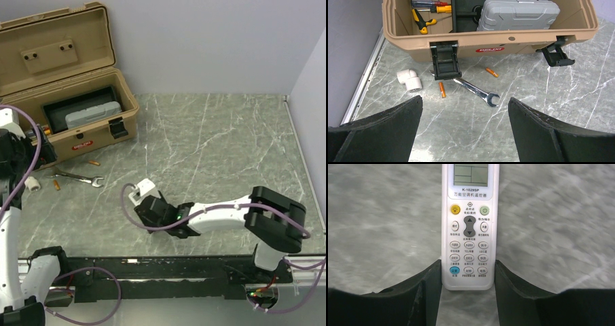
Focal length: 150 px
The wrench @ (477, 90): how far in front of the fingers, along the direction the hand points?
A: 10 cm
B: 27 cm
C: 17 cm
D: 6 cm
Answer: C: 17 cm
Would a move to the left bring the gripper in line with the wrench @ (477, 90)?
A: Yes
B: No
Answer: B: No
